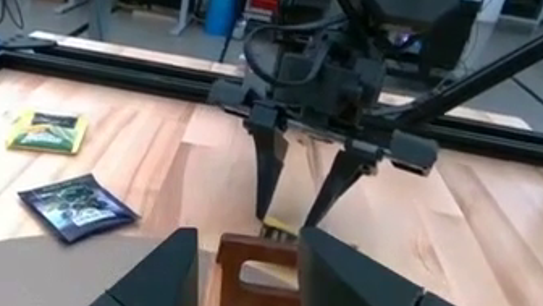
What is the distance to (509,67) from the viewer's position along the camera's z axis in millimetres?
622

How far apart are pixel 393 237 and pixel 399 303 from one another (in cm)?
38.8

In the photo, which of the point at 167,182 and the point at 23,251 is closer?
the point at 23,251

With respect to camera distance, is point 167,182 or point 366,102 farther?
point 167,182

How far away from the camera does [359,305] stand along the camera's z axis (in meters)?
0.07

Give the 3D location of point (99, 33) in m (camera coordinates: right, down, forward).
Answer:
(-0.748, -0.519, 2.202)

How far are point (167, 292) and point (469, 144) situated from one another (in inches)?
25.19

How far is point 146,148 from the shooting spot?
1.650ft

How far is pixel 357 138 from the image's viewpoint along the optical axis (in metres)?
0.41

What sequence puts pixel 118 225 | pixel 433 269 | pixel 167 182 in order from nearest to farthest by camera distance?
pixel 118 225 → pixel 433 269 → pixel 167 182

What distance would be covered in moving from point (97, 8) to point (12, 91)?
5.614ft

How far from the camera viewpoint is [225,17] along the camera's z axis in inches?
148.80

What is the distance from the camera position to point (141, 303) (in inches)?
2.75

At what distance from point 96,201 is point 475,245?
1.048ft

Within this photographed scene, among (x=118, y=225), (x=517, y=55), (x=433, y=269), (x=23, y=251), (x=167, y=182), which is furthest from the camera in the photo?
(x=517, y=55)

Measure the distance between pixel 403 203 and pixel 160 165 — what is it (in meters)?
0.23

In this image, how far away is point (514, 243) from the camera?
482 mm

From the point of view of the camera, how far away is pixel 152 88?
635 mm

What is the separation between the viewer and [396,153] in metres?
0.39

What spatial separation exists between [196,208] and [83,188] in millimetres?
93

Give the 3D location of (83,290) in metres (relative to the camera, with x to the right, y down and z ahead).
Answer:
(-0.117, 0.085, 0.311)

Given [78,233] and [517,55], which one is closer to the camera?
[78,233]

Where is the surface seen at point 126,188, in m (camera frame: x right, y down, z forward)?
(-0.122, 0.030, 0.428)
